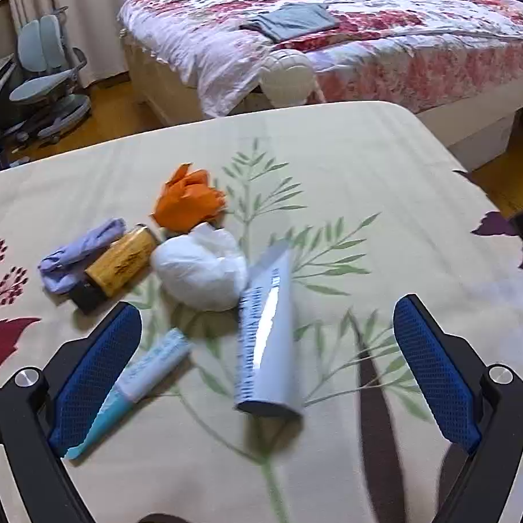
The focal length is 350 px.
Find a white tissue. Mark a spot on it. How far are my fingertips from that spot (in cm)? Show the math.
Where the fingertips would meet: at (262, 300), depth ≈ 13.1 cm
White tissue: at (202, 267), depth ≈ 17.7 cm
Ahead = object depth - fingertip depth = 17.7 - 13.1 = 4.6 cm
Right of the fingertips ≈ -3.1 cm
Down from the fingertips ≈ -0.5 cm
Total distance = sqrt(ahead^2 + right^2 + down^2) = sqrt(4.6^2 + (-3.1)^2 + (-0.5)^2) = 5.6 cm
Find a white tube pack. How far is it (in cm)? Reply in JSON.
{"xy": [266, 391], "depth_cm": 12.9}
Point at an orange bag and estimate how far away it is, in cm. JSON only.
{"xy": [186, 203], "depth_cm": 21.5}
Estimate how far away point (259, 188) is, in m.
0.278
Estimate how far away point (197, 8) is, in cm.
108.0
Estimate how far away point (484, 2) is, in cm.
117.9
